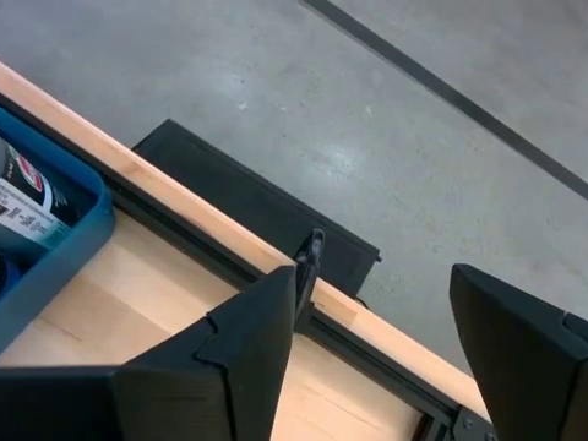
[INFO] fingertip-to-tall grey plastic bottle distance: 7.9 inches.
